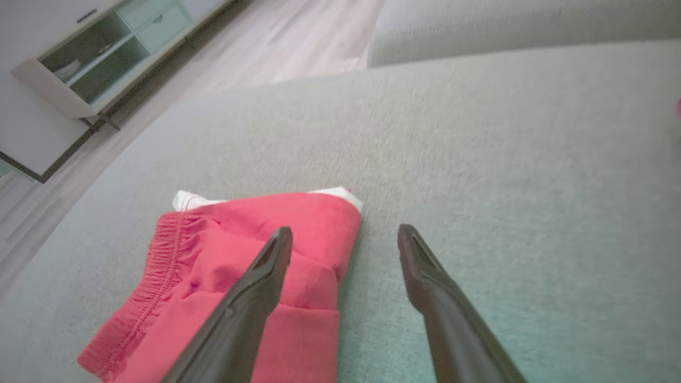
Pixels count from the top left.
<question>Need depth of point (279, 329) from the camera. Answer in inches.</question>
<answer>4.6 inches</answer>
<question>Depth comparison between point (599, 236) and point (521, 69): which is farther?</question>
<answer>point (521, 69)</answer>
<question>Along the viewing direction, how far away is point (617, 332)? Answer in inches.</question>
<answer>4.2 inches</answer>
<question>quick check: point (255, 275) or point (87, 288) closer to cam?</question>
<answer>point (255, 275)</answer>
<question>Tell me the distance between the camera and point (553, 110). Answer in inches.</question>
<answer>7.2 inches</answer>
